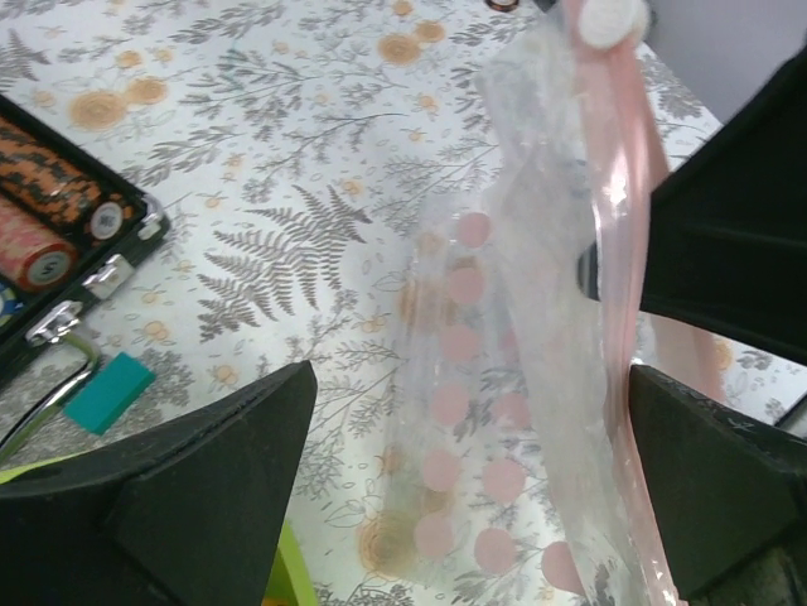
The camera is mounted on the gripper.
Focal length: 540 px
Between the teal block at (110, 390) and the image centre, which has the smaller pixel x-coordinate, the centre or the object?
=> The object.
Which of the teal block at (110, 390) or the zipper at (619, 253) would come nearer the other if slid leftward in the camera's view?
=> The zipper.
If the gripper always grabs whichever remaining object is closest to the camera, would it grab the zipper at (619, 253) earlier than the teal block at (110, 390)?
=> Yes.
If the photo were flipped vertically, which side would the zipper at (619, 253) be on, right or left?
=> Right.
